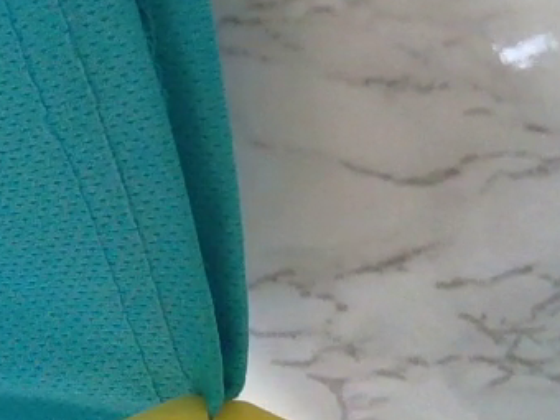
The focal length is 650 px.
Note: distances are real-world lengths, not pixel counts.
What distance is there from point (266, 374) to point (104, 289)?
3.6cm

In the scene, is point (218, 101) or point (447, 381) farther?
point (447, 381)

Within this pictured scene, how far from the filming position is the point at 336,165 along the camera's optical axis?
0.101 m

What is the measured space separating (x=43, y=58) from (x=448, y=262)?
72 mm

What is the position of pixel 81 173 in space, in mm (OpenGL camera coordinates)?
(-31, 6, -98)

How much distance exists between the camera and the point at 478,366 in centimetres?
12.2

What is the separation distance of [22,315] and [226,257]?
0.130ft

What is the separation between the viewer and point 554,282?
11.2 cm

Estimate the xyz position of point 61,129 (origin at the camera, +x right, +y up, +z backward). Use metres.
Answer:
(-0.033, 0.012, -0.095)

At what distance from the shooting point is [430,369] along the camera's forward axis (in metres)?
0.122

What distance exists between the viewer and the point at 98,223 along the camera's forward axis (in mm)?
102

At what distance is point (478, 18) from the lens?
0.090m

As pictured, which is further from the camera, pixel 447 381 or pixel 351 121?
pixel 447 381

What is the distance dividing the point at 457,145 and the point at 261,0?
0.036 m

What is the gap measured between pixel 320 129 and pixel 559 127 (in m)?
0.034

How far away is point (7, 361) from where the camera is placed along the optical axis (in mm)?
115

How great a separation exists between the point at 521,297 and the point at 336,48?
5.4cm

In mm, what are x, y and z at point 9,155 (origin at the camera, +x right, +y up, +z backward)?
(-43, 9, -98)

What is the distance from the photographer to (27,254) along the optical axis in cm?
10.6

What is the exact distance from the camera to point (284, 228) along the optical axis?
0.107 meters

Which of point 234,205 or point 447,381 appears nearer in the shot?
point 234,205
